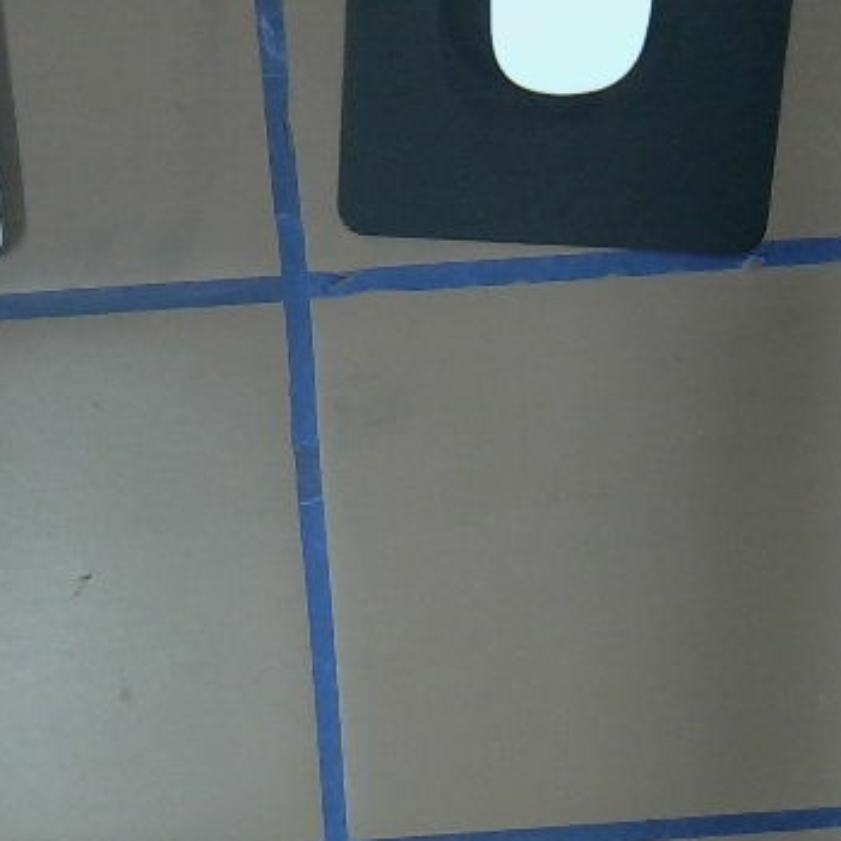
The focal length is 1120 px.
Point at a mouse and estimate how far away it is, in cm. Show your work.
Pixel: (570, 18)
Edge pixels: (491, 25), (647, 25)
Size in the image = 647 - 491 = 156 px
Actual size ≈ 5.6 cm
Depth = focal length × actual size / size in the image = 1120 × 5.6 / 156 = 40.2 cm
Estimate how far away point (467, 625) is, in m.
0.465
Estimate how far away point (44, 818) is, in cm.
47.9
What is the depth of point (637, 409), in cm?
44.7
